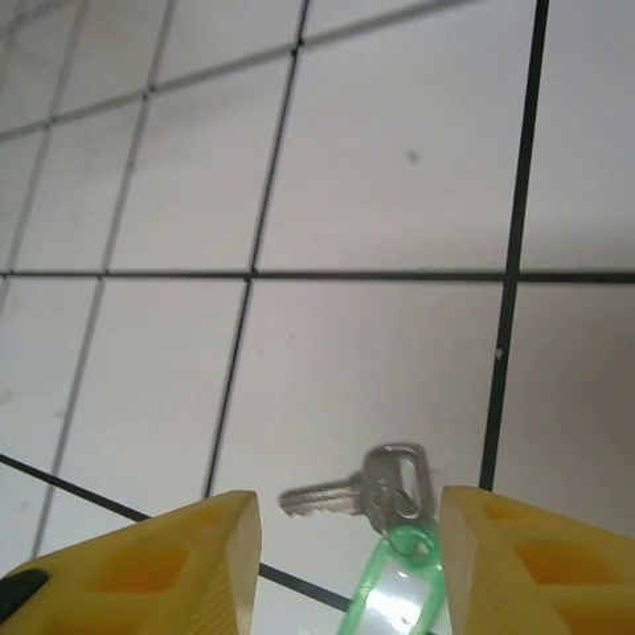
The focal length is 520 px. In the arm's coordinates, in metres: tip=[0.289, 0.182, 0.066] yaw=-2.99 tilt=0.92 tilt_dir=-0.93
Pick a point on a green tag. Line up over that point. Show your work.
Green tag: pixel (397, 597)
Spot straight below the gripper: (465, 507)
Gap right in the picture ≈ -0.022 m
Gap up in the picture ≈ -0.024 m
Picture right, in the arm's axes = (cos(yaw), sin(yaw)) = (cos(-2.99), sin(-2.99)) = (-0.989, -0.151)
Picture up, in the arm's axes = (-sin(yaw), cos(yaw)) = (0.151, -0.989)
Move = gap right × picture right + gap up × picture up = -0.022 × (-0.989, -0.151) + (-0.024) × (0.151, -0.989) = (0.018, 0.027) m
Goal = tip + move = (0.289, 0.182) + (0.018, 0.027) = (0.307, 0.209) m
Length of the move = √(0.018² + 0.027²) = 0.032 m
Lined up already (within 0.02 m)? 0.032 ≥ 0.02, so no
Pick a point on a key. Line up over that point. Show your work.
Key: pixel (359, 487)
Spot straight below the gripper: (465, 507)
Gap right in the picture ≈ -0.032 m
Gap up in the picture ≈ 0.006 m
Picture right, in the arm's axes = (cos(yaw), sin(yaw)) = (cos(-2.99), sin(-2.99)) = (-0.989, -0.151)
Picture up, in the arm's axes = (-sin(yaw), cos(yaw)) = (0.151, -0.989)
Move = gap right × picture right + gap up × picture up = -0.032 × (-0.989, -0.151) + 0.006 × (0.151, -0.989) = (0.033, -0.001) m
Goal = tip + move = (0.289, 0.182) + (0.033, -0.001) = (0.322, 0.181) m
Length of the move = √(0.033² + (-0.001)²) = 0.033 m
Lined up already (within 0.02 m)? 0.033 ≥ 0.02, so no
